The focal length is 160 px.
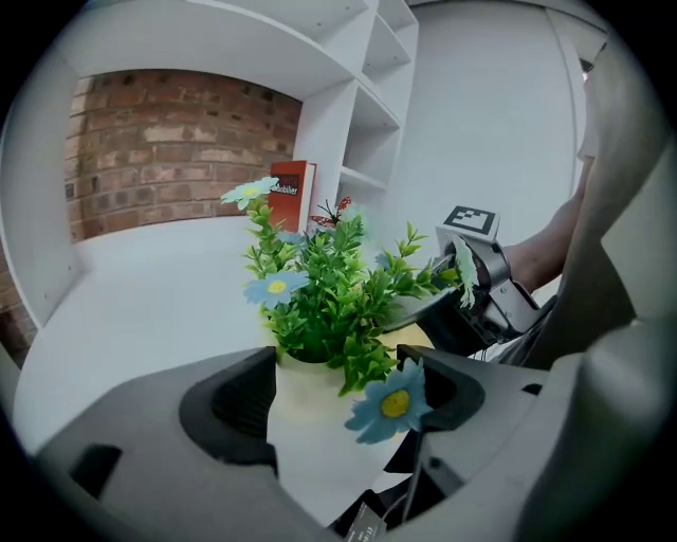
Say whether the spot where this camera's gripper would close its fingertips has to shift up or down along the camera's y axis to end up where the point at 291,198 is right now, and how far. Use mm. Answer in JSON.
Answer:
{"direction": "up", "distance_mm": 240}

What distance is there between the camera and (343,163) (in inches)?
25.89

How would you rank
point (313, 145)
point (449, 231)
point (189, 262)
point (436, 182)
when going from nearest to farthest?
point (449, 231) → point (189, 262) → point (313, 145) → point (436, 182)

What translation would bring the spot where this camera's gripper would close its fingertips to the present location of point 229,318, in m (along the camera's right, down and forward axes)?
(-0.175, 0.020, 0.099)

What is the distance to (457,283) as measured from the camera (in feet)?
0.434

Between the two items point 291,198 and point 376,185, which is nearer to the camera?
point 291,198

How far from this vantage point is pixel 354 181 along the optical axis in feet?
1.678

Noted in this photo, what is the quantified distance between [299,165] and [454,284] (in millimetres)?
398

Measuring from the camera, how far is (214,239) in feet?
1.324

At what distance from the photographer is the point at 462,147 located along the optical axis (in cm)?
36.6

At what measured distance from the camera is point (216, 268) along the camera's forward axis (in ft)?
1.001

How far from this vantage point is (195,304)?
207 mm

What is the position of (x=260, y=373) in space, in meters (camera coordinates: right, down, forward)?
(-0.041, 0.054, 0.070)

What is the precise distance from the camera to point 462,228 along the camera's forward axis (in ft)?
0.469

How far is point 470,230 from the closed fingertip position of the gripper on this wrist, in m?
0.162

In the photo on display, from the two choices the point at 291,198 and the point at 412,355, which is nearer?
the point at 412,355

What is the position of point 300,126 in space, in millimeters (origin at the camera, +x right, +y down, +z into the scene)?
(-127, -473, 416)

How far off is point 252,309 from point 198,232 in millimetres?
336

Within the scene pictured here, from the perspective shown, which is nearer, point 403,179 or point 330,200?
point 330,200

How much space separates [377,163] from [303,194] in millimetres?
382

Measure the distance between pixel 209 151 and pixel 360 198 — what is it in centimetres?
57.9

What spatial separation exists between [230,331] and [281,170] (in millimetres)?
413

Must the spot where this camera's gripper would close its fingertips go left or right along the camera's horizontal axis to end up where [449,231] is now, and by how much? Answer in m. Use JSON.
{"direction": "right", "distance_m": 0.111}

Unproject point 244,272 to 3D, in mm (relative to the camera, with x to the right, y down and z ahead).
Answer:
(-207, 7, 320)

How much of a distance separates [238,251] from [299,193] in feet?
0.744

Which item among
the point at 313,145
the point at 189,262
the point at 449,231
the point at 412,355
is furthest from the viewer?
the point at 313,145

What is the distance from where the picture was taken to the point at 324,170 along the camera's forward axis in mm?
391
